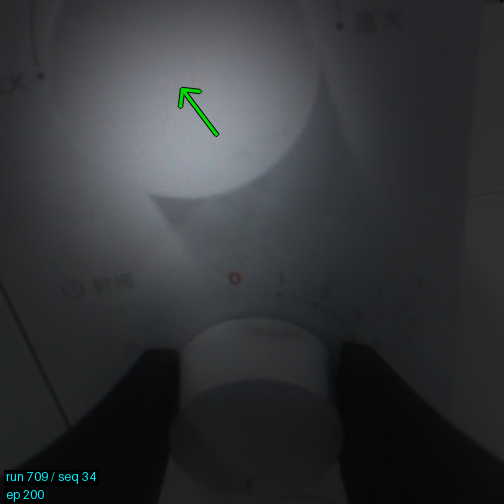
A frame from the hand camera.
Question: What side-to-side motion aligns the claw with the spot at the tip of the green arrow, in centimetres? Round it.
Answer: left by 1 cm

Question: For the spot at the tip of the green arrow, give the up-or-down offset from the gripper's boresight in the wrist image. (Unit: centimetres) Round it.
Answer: up by 6 cm

